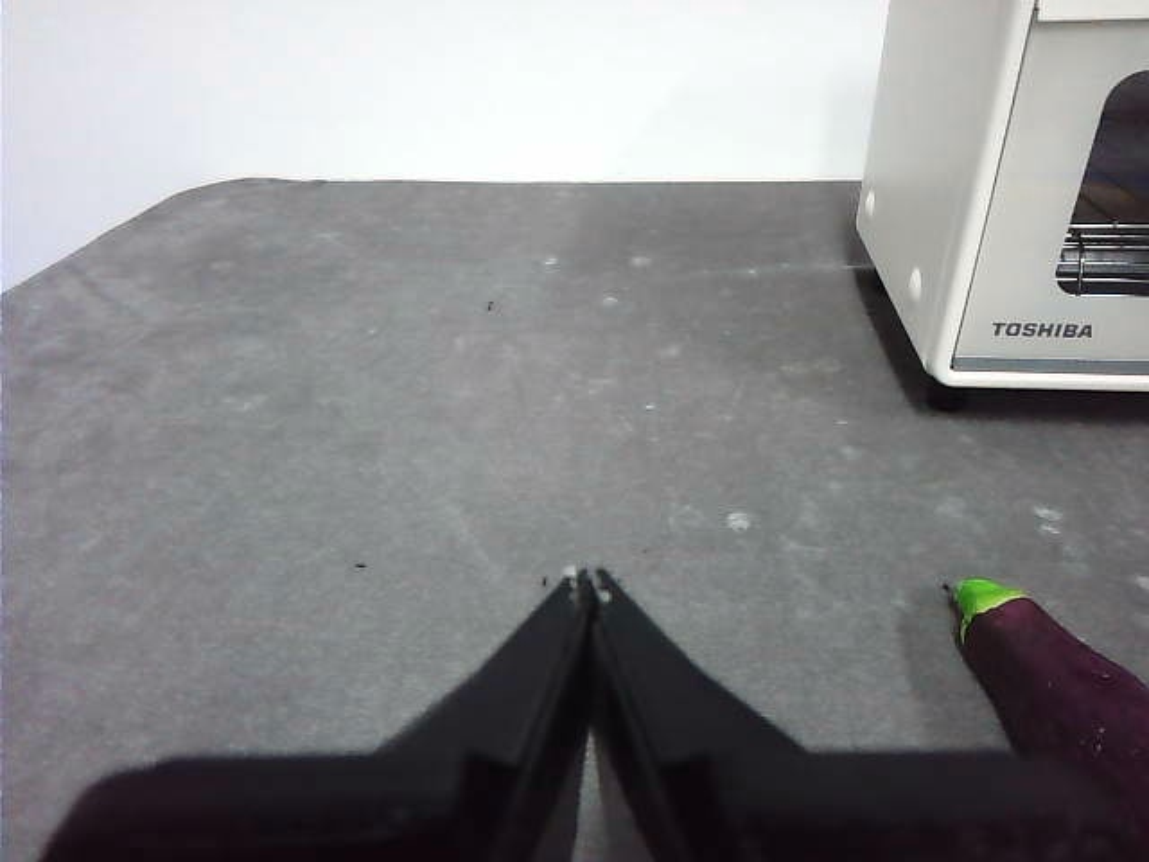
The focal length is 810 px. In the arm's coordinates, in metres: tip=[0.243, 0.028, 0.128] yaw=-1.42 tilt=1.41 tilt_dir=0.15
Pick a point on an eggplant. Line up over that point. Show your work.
Eggplant: at (1070, 708)
Going straight down, the gripper lands: below the picture
Error right in the picture: about 0.129 m
Error up in the picture: about 0.063 m
Picture right, in the arm's axes = (cos(yaw), sin(yaw)) = (cos(-1.42), sin(-1.42)) = (0.150, -0.989)
Picture up, in the arm's axes = (-sin(yaw), cos(yaw)) = (0.989, 0.150)
Move = error right * picture right + error up * picture up = 0.129 * (0.150, -0.989) + 0.063 * (0.989, 0.150) = (0.082, -0.118) m
Goal = tip + move = (0.243, 0.028) + (0.082, -0.118) = (0.325, -0.090) m
Distance to move = sqrt(0.082^2 + (-0.118)^2) = 0.144 m
Lined up before moving (within 0.02 m)? 0.144 >= 0.02, so no
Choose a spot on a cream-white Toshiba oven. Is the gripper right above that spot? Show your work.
Cream-white Toshiba oven: at (1002, 207)
Going straight down, the gripper lands: below the picture
Error right in the picture: about 0.164 m
Error up in the picture: about 0.234 m
Picture right, in the arm's axes = (cos(yaw), sin(yaw)) = (cos(-1.42), sin(-1.42)) = (0.150, -0.989)
Picture up, in the arm's axes = (-sin(yaw), cos(yaw)) = (0.989, 0.150)
Move = error right * picture right + error up * picture up = 0.164 * (0.150, -0.989) + 0.234 * (0.989, 0.150) = (0.256, -0.127) m
Goal = tip + move = (0.243, 0.028) + (0.256, -0.127) = (0.499, -0.099) m
Distance to move = sqrt(0.256^2 + (-0.127)^2) = 0.286 m
Lined up (within 0.02 m)? 0.286 >= 0.02, so no
